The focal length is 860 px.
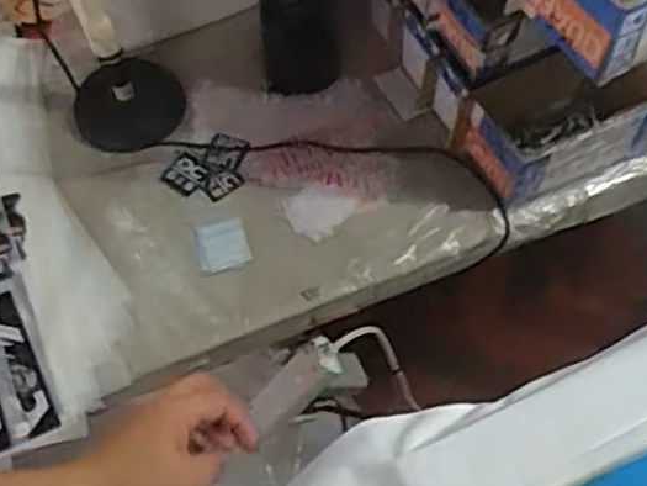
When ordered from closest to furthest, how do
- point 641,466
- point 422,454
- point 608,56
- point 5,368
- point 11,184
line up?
point 641,466, point 422,454, point 608,56, point 5,368, point 11,184

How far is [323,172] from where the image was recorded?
2.694 ft

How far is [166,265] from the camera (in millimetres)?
768

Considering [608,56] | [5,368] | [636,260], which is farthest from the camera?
[636,260]

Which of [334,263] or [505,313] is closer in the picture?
[334,263]

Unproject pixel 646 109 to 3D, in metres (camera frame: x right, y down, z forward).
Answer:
(0.275, -0.114, 0.748)

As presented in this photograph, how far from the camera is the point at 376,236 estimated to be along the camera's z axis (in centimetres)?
78.0

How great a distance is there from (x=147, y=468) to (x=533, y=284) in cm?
100.4

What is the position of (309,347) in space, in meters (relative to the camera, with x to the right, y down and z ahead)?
(-0.013, 0.098, 0.811)

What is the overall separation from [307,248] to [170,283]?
126mm

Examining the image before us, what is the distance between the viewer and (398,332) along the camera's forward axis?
4.834ft

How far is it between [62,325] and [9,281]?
6.6 centimetres

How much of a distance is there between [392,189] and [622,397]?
1.092 ft

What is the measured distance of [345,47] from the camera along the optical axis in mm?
951

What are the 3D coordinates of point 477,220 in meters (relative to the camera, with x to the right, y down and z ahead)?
(0.139, -0.021, 0.785)

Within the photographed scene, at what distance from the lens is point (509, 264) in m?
1.429

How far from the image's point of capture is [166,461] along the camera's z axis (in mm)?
538

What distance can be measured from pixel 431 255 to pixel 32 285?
0.354 m

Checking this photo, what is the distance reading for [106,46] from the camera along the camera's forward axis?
77.4 cm

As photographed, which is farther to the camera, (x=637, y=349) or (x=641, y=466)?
(x=637, y=349)

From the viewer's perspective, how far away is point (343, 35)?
3.089ft

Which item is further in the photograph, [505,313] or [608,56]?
[505,313]

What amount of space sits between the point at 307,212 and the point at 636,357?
0.337 m
